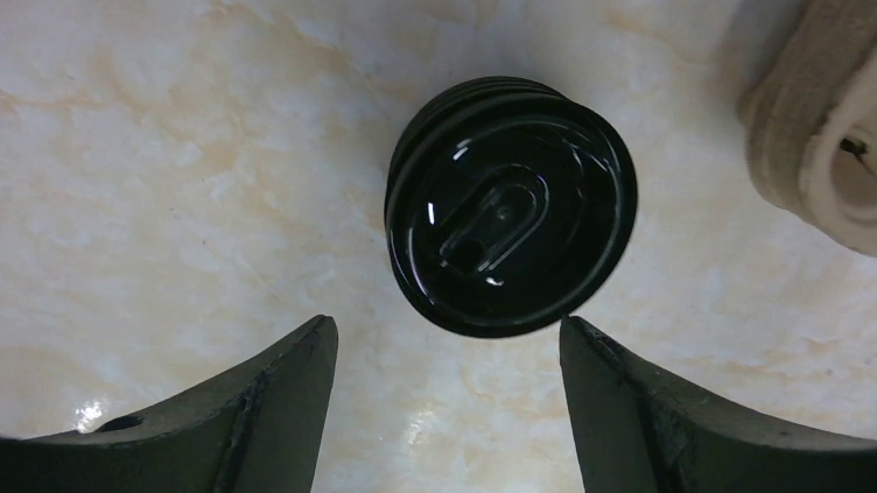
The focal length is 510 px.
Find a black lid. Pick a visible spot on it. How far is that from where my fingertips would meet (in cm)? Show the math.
Where the fingertips would meet: pixel (446, 330), depth: about 14.9 cm
Black lid: pixel (512, 203), depth: about 18.5 cm
Ahead = object depth - fingertip depth = 18.5 - 14.9 = 3.6 cm
Right of the fingertips: about 2.4 cm
Down from the fingertips: about -4.2 cm
Straight-line distance = sqrt(ahead^2 + right^2 + down^2) = sqrt(3.6^2 + 2.4^2 + (-4.2)^2) = 6.0 cm
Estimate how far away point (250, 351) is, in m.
0.268
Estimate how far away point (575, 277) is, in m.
0.192
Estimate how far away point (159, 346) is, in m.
0.261
